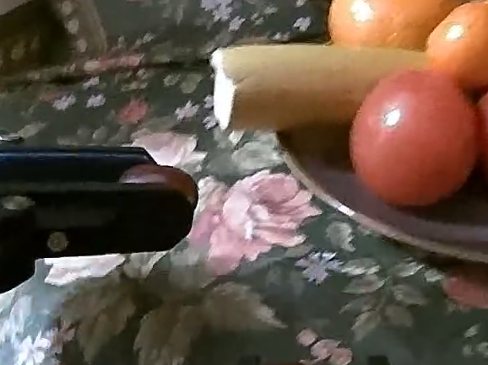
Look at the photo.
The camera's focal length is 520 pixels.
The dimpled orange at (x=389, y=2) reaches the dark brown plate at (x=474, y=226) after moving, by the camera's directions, 0.022 m right, 0.102 m down and 0.037 m back.
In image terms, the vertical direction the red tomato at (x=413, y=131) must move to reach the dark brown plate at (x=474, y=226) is down.
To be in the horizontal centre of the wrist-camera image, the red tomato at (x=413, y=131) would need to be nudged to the left.
